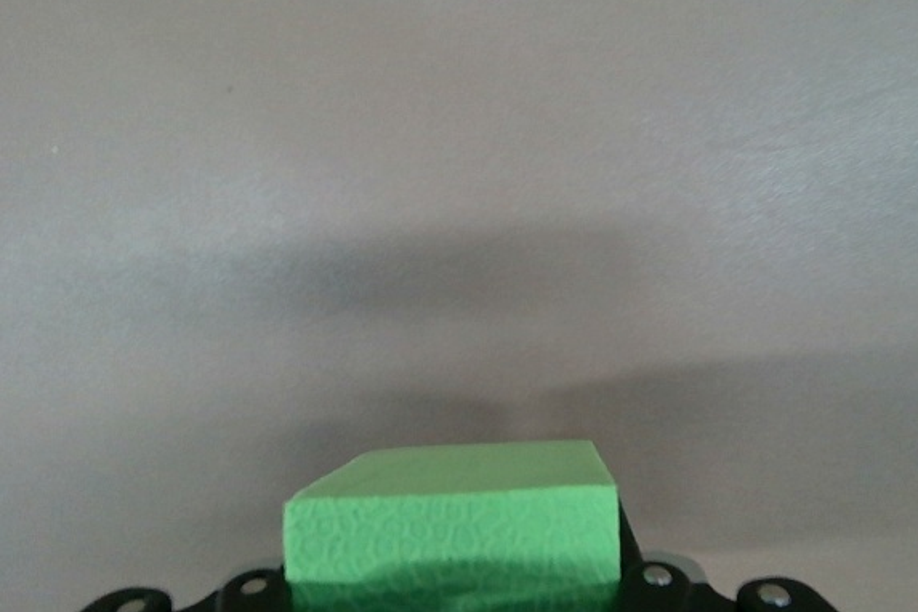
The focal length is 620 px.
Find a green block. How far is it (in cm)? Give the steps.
Position in the image: (450, 556)
Opposite edges: (286, 562), (618, 553)
Size in pixels = √((618 - 286)² + (562 - 553)²) = 332 px
Actual size ≈ 5.8 cm
Distance = focal length × actual size / size in pixels = 620 × 5.8 / 332 = 10.8 cm
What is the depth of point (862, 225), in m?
0.203
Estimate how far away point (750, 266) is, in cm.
20.9
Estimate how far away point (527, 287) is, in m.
0.222
